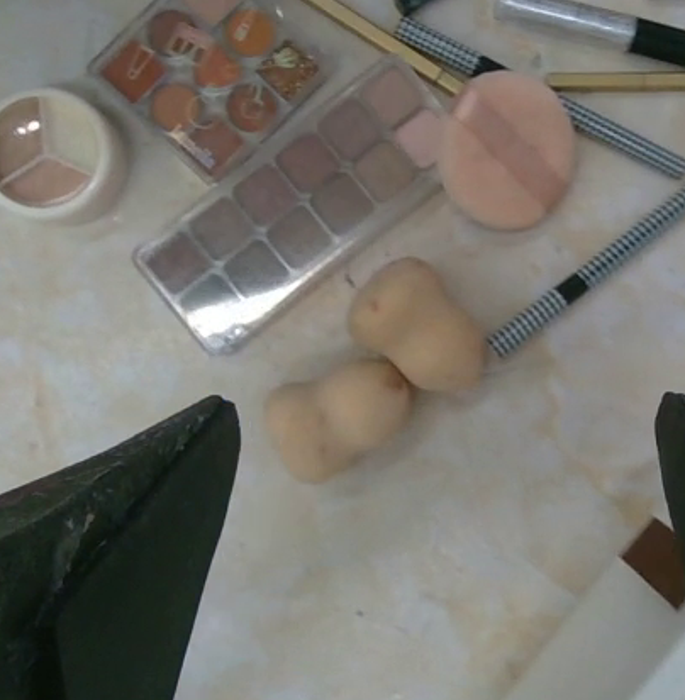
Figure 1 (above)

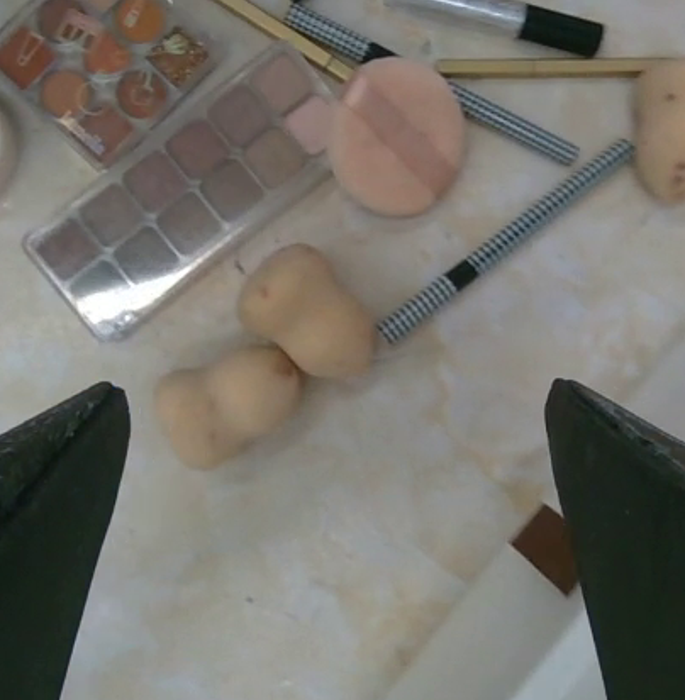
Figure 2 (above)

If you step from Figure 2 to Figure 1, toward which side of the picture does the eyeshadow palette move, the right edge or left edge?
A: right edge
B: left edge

A: right edge

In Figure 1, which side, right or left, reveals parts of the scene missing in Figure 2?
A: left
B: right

A: left

